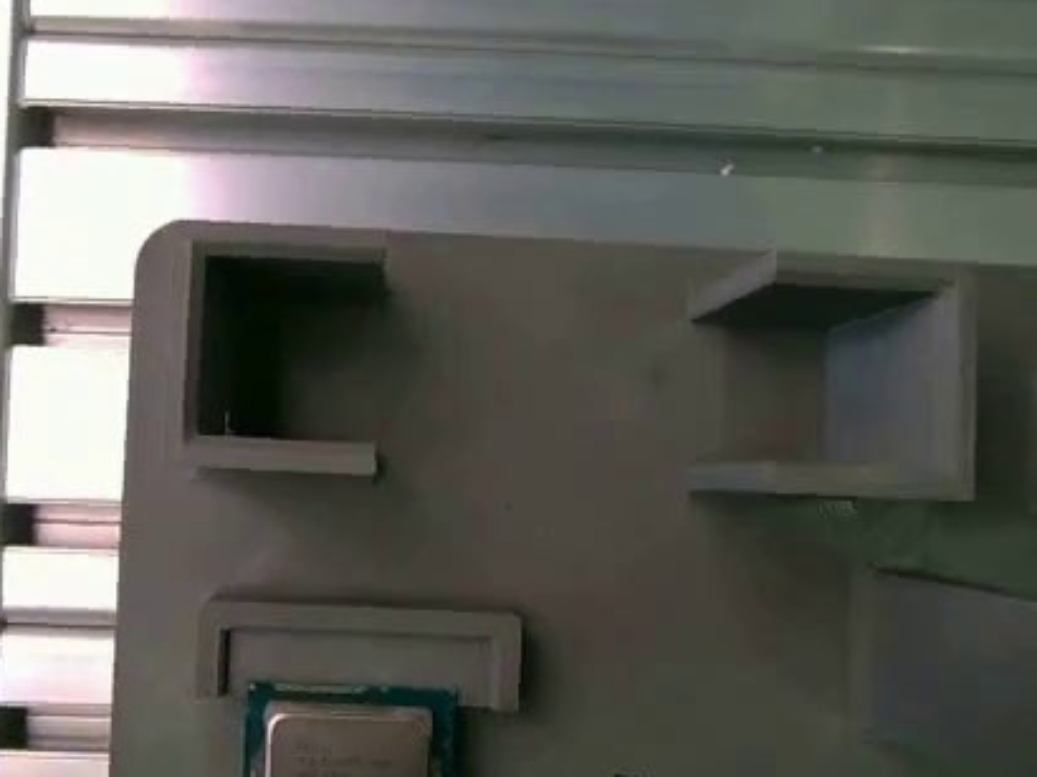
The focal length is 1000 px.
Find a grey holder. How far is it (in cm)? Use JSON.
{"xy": [846, 355], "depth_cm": 18.7}
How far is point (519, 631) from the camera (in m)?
0.181
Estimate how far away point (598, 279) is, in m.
0.195
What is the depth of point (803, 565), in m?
0.193
